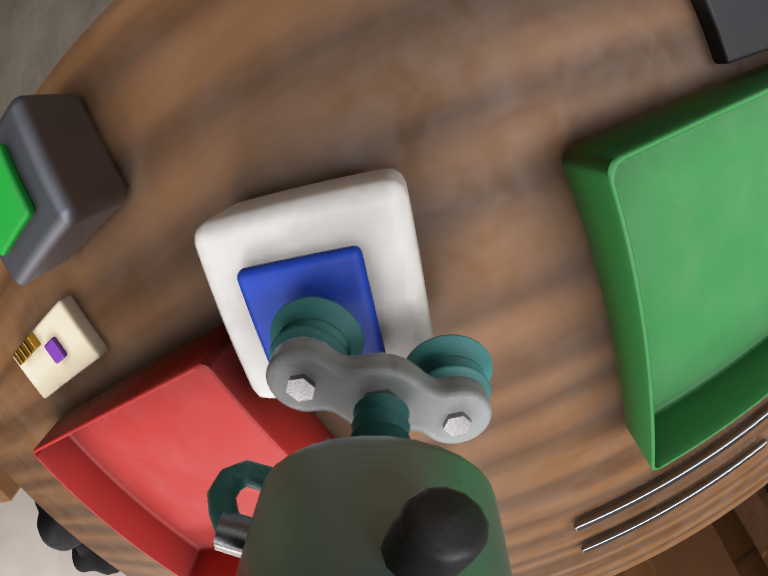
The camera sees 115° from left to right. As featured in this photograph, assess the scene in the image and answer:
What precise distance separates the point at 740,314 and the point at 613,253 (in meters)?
0.17

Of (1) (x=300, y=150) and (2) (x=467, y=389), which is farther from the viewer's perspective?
(1) (x=300, y=150)

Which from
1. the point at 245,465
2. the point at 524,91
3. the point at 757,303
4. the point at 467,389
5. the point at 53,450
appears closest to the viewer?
the point at 245,465

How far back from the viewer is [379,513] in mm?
49

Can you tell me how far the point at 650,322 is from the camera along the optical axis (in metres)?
0.20

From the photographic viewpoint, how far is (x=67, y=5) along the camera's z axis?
677mm

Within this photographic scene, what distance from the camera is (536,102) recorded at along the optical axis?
6.30 inches

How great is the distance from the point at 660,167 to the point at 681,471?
297 millimetres

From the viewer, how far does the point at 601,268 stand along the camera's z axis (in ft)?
0.59

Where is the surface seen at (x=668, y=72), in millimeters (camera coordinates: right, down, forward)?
(156, -118, 145)

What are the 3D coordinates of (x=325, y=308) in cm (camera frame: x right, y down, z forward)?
(-1.9, 0.7, 12.2)

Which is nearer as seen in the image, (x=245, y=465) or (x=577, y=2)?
(x=245, y=465)

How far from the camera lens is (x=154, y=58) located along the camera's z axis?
0.15m

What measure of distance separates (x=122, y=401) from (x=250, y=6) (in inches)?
8.86

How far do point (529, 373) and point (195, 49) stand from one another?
26.3 cm

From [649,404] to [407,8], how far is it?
0.24 metres

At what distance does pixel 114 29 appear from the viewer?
0.462 feet

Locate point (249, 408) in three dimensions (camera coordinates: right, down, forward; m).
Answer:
(-0.068, 0.061, 0.178)

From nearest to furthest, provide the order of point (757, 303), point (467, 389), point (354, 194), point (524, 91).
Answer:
point (467, 389) < point (354, 194) < point (524, 91) < point (757, 303)

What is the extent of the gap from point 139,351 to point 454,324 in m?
0.21

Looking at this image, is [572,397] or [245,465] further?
[572,397]

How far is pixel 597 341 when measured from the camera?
0.21 metres

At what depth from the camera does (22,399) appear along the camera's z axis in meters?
0.26
